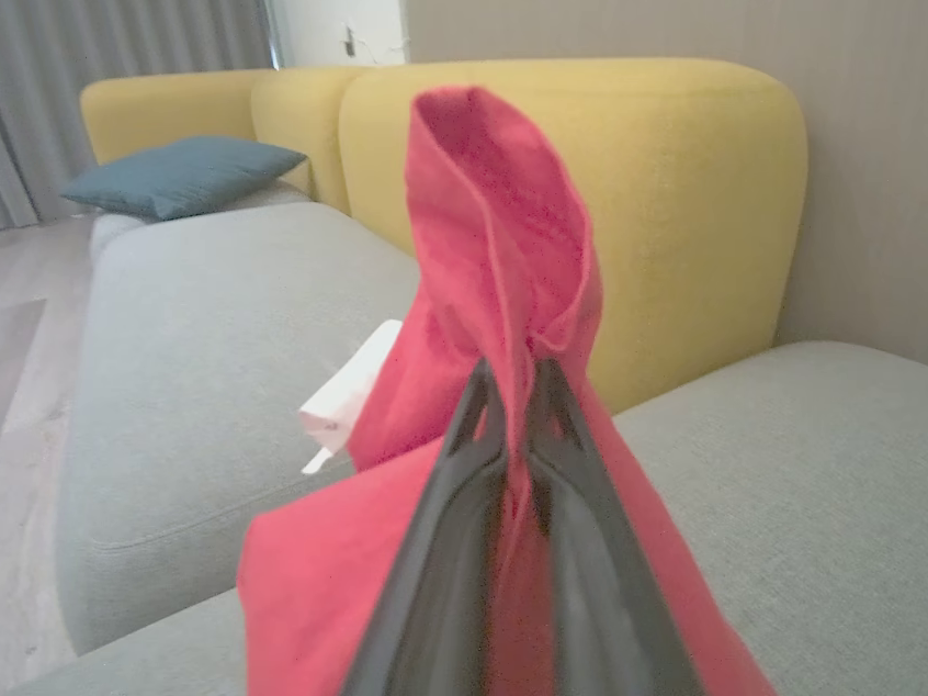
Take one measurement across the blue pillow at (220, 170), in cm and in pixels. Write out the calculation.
Physical span: about 62.3 cm
Edge pixels: (72, 200), (303, 154)
Span in the image = sqrt((303 - 72)^2 + (200 - 154)^2) = 236 px
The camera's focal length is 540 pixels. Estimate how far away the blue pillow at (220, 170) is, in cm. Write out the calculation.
Distance = focal length * physical span / span in the image = 540 * 62.3 / 236 = 142.6 cm
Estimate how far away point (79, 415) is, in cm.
59.7
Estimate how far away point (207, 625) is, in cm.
34.9
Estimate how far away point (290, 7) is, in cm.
256.3
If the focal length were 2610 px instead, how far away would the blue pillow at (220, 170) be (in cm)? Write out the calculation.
Distance = focal length * physical span / span in the image = 2610 * 62.3 / 236 = 689.0 cm
